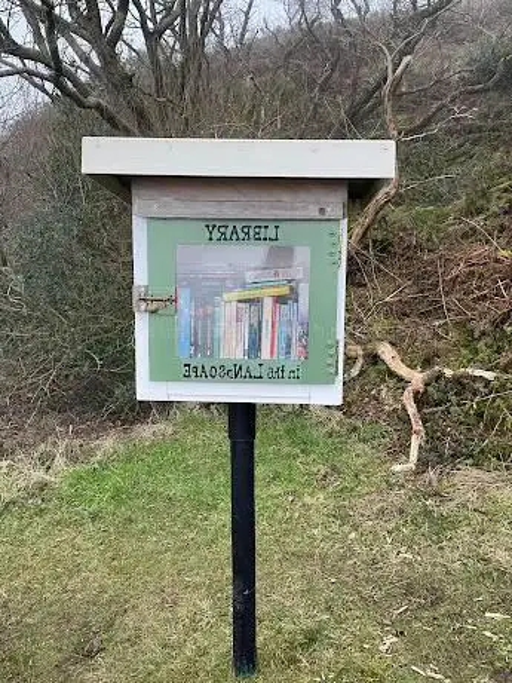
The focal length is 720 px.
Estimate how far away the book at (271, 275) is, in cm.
213.3
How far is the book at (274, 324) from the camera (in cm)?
216.0
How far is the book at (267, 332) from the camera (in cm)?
215.9
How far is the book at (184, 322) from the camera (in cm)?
217.4
